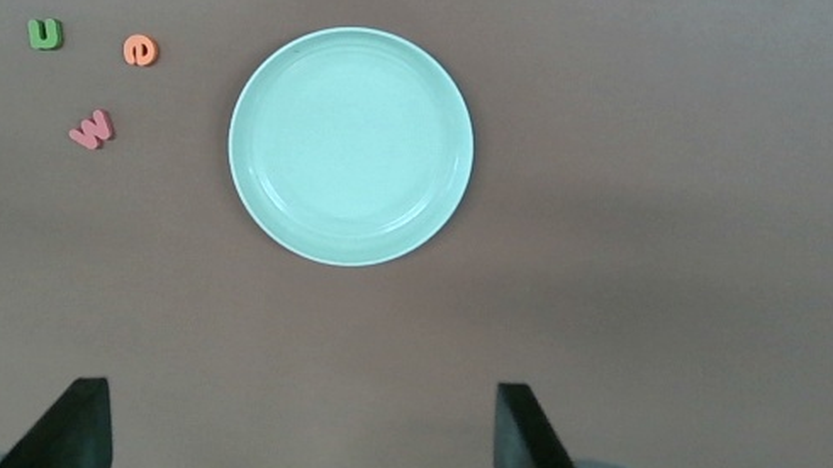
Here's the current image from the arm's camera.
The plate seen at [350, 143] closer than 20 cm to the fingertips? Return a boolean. false
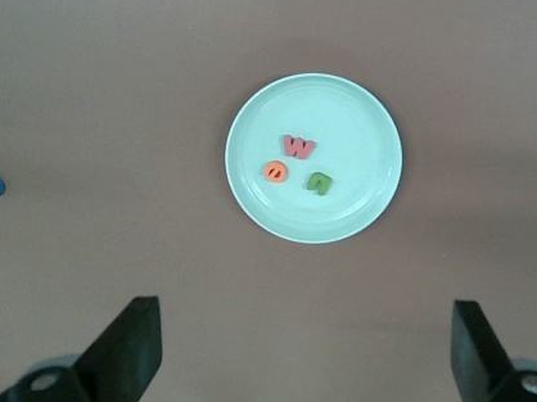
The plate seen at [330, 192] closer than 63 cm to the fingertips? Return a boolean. true
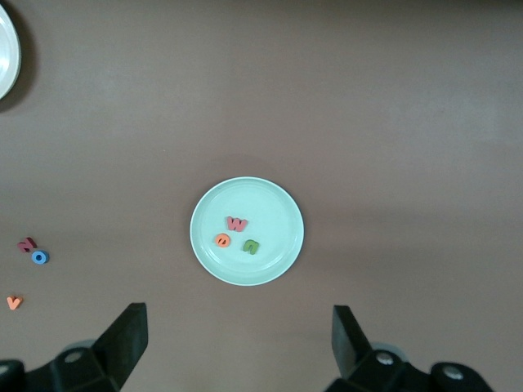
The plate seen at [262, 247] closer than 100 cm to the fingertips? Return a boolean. true
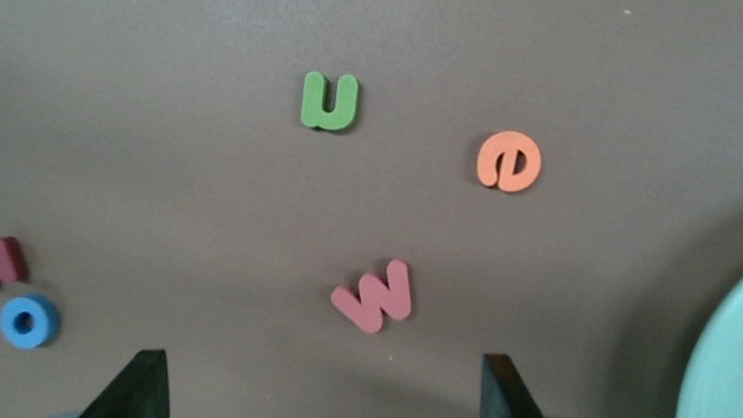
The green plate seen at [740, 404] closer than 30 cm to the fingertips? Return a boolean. true
